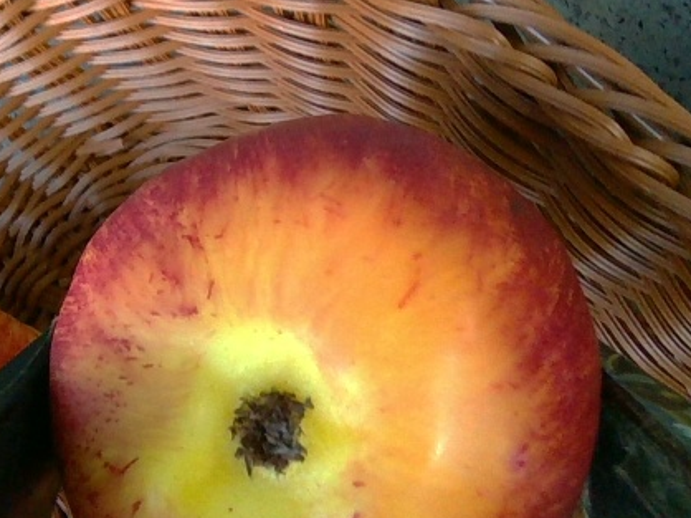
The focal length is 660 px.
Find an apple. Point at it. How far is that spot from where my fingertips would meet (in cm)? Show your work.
Where the fingertips would meet: pixel (305, 344), depth ~ 10.2 cm
Apple: pixel (328, 376), depth ~ 6.9 cm
Ahead = object depth - fingertip depth = 6.9 - 10.2 = -3.3 cm
Right of the fingertips ~ 0.0 cm
Down from the fingertips ~ -0.4 cm
Distance = sqrt(ahead**2 + right**2 + down**2) = sqrt((-3.3)**2 + 0.0**2 + (-0.4)**2) = 3.3 cm
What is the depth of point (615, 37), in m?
0.18
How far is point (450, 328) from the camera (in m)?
0.07
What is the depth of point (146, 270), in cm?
7.5
